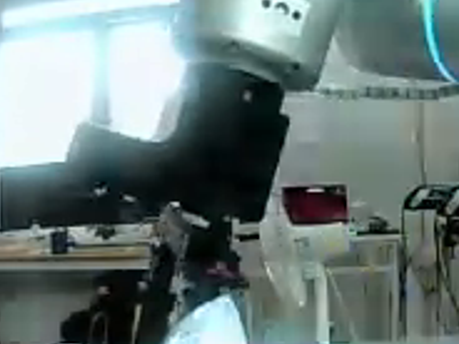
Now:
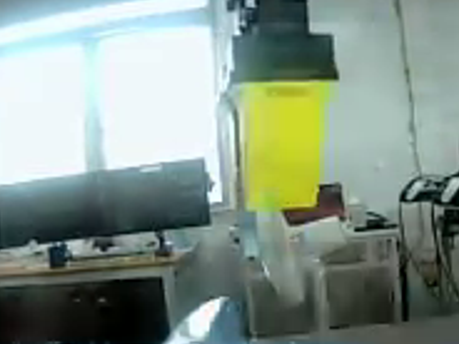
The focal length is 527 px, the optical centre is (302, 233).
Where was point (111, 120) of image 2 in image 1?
[119, 108]
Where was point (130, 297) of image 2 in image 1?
[131, 287]
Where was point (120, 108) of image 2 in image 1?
[129, 96]
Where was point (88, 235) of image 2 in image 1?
[91, 222]
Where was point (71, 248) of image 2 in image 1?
[73, 234]
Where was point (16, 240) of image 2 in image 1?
[18, 223]
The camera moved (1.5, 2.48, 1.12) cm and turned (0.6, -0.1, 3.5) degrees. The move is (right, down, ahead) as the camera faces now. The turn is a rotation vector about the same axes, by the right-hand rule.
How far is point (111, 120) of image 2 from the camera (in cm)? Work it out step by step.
Match in image 1: (119, 108)
Lens distortion: too large to triangulate
Depth by eye ≈ 281.5 cm
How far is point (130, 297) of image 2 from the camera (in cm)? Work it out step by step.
Match in image 1: (131, 287)
Lens distortion: too large to triangulate
Depth by eye ≈ 216.5 cm
